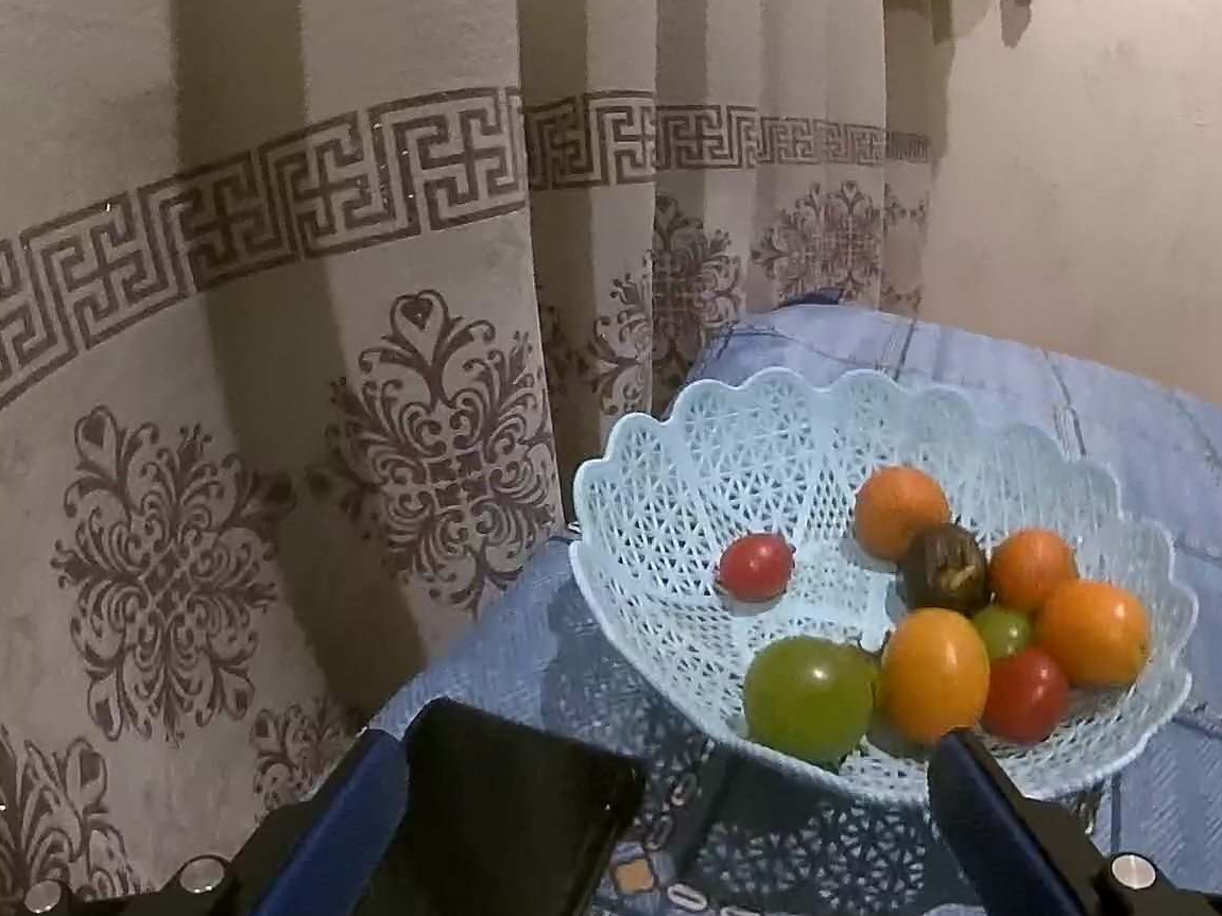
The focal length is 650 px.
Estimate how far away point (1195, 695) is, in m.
0.193
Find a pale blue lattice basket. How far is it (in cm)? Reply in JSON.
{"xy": [669, 453], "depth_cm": 25.5}
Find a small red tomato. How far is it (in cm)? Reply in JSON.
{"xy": [754, 567], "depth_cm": 23.4}
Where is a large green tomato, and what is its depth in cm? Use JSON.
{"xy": [807, 697], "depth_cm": 15.4}
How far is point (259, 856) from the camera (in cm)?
6.7
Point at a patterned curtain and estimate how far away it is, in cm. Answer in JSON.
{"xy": [138, 390], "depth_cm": 17.2}
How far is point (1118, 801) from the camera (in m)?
0.163
